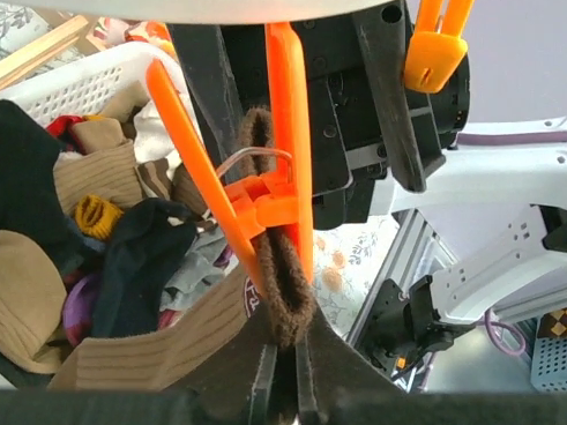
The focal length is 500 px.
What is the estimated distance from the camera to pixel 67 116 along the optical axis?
1.584ft

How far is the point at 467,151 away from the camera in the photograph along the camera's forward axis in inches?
14.21

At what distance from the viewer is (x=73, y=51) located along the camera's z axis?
59.6 cm

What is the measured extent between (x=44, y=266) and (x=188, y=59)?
0.241 m

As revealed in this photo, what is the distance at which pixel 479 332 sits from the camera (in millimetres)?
917

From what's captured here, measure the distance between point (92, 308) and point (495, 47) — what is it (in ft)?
2.187

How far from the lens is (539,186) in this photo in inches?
14.71

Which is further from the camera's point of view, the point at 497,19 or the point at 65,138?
the point at 497,19

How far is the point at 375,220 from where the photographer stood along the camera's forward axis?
85.5cm

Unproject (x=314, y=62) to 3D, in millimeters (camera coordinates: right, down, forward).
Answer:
(14, -66, 221)

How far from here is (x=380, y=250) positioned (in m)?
0.824

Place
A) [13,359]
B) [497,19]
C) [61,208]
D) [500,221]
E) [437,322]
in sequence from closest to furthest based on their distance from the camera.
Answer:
[13,359] → [61,208] → [437,322] → [497,19] → [500,221]

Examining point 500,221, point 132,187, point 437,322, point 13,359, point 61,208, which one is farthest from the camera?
point 500,221

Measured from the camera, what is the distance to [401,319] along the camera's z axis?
0.673 metres

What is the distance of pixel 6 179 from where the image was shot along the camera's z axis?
368 mm

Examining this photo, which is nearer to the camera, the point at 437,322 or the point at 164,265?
the point at 164,265

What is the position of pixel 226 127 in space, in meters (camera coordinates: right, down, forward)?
(-0.022, -0.033, 0.194)

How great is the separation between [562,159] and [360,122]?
0.214 m

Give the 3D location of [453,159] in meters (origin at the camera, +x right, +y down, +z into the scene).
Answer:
(0.123, -0.038, 0.358)

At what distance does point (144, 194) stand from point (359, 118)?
31.4 centimetres

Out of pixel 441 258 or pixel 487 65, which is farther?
pixel 441 258

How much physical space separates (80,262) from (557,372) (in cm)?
91.0
